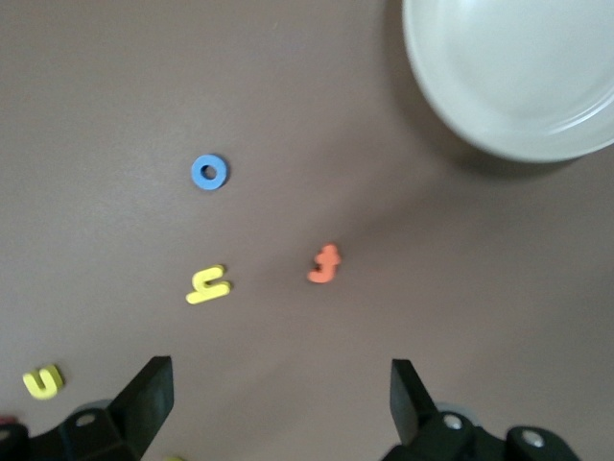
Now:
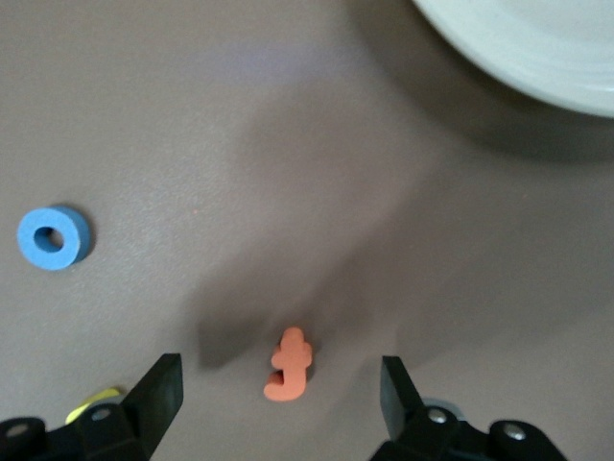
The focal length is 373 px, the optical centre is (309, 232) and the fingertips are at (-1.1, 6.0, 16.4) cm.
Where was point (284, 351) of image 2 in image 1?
[324, 254]
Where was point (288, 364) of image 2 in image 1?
[325, 262]
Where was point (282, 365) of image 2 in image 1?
[321, 262]
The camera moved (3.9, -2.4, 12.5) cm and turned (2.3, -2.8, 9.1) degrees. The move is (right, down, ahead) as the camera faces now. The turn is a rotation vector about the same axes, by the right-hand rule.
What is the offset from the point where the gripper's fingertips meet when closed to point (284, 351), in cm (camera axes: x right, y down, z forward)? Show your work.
In image 1: (324, 254)
Lens distortion: small
With the camera's turn undone = (324, 254) rotated by (-2.3, 2.8, -9.1) degrees = (347, 265)
Disparity in y = 265 - 351 = -86 px
Pixels from centre = 265 - 232 = 33 px
Depth = (focal length * move down - pixels from centre * move ahead) / disparity = (373 * (-2.4) - 33 * 12.5) / (-86) = (-895.2 - 412.5) / (-86) = -1307.7 / (-86) = 15.2 cm
Right of the camera = (x - centre x) * depth / focal length = (284 - 309) * 15.2 / 373 = -1.0 cm
Down from the camera = (y - centre y) * depth / focal length = (351 - 232) * 15.2 / 373 = 4.8 cm
From the fingertips = (right, down, depth) - fingertips = (-1.0, 4.8, 15.2) - (-1.1, 6.0, 16.4) = (0.1, -1.2, -1.2) cm
If I closed now, would that point be between the fingertips? maybe
